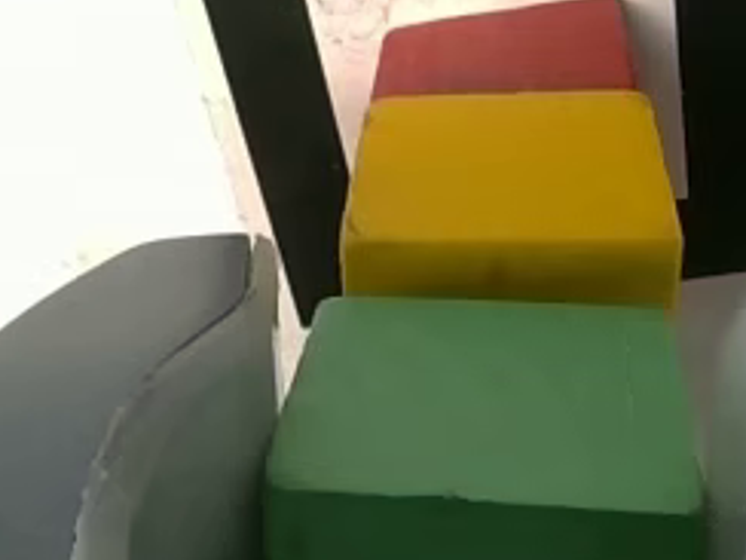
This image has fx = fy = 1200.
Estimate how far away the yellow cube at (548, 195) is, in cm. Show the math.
Physical size ≈ 3.9 cm
Edges: (352, 187), (670, 201)
Apparent size = √((670 − 352)² + (201 − 187)²) = 318 px
Depth = focal length × physical size / apparent size = 1200 × 3.9 / 318 = 14.7 cm
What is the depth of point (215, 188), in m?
0.24
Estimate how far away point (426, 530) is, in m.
0.11
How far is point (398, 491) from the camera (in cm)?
10.9
